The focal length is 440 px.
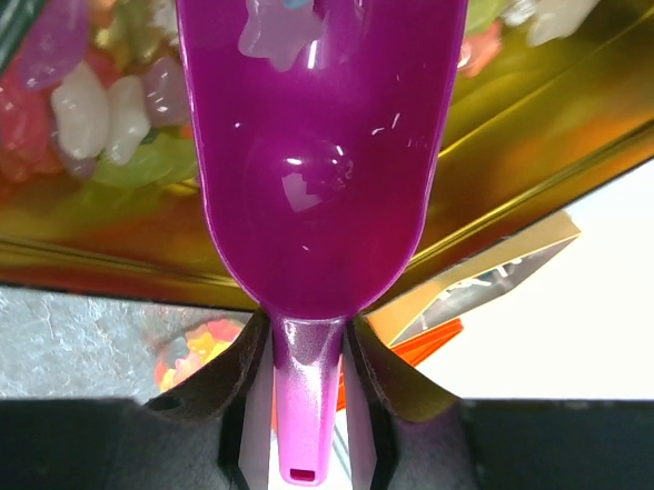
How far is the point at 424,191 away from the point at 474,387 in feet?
2.310

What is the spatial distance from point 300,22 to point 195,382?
3.16 inches

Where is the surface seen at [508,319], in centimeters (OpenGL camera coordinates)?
(28.2, -11.6, -67.6)

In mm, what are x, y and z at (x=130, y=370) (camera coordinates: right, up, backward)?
(-132, -84, -284)

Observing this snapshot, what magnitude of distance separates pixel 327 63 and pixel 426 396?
0.076 metres

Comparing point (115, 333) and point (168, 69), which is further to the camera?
point (115, 333)

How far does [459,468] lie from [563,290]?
0.661 meters

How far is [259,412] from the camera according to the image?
8.9 cm

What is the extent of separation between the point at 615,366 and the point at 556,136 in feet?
1.792

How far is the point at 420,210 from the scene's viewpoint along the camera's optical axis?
0.368 ft

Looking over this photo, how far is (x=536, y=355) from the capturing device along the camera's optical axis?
2.130 ft

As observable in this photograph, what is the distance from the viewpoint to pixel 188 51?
0.098 metres

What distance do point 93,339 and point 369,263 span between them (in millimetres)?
184

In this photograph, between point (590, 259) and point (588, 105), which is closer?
point (588, 105)

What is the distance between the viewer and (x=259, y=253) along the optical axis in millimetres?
116

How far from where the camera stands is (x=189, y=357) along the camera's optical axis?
26.4 cm

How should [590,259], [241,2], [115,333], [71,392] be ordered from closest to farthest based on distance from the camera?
[241,2] < [115,333] < [71,392] < [590,259]

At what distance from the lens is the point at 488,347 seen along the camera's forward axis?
0.704 m

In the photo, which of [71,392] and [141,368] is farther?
[141,368]

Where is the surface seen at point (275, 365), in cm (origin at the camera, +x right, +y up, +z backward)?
(-1.5, -3.5, -12.5)

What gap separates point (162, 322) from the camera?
25.2 cm

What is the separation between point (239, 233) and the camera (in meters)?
0.115

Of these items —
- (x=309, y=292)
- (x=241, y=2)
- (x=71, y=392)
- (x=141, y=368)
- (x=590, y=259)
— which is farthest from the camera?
(x=590, y=259)
